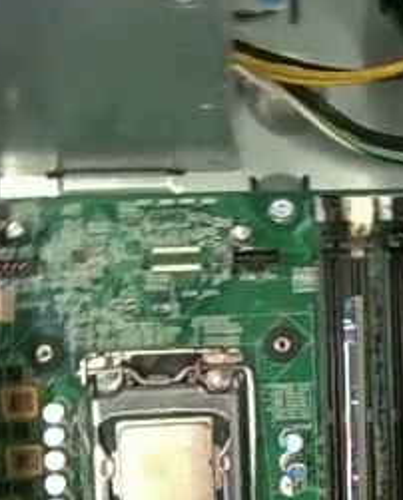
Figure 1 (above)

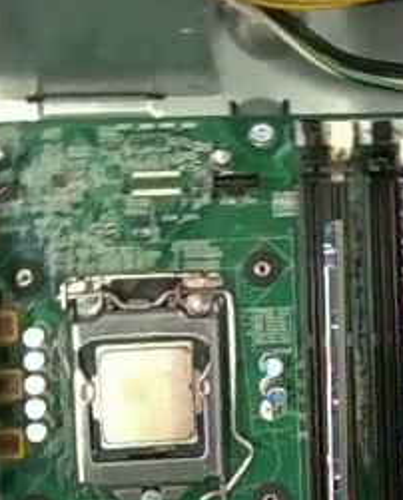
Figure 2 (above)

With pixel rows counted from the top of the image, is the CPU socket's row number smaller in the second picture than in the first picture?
Yes.

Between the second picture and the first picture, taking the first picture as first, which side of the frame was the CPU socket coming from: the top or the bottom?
The bottom.

